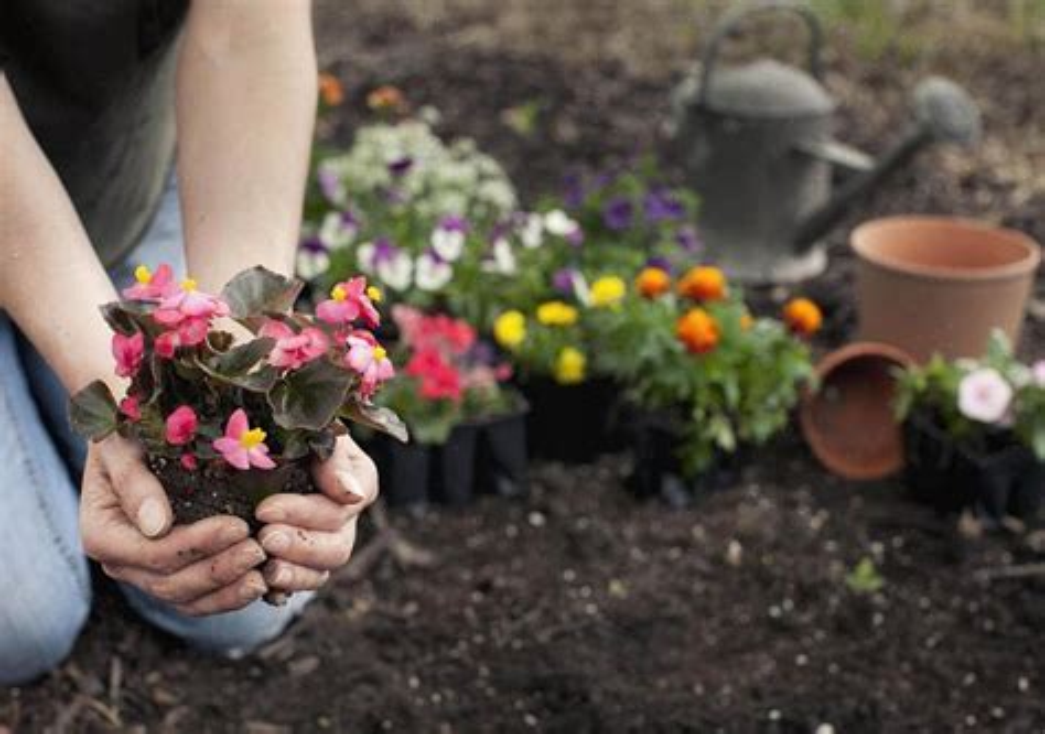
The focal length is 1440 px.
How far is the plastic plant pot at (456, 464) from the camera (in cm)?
253.3
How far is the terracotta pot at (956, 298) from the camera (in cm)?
282.4
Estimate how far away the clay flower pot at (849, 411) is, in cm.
275.2
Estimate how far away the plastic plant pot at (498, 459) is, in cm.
256.8
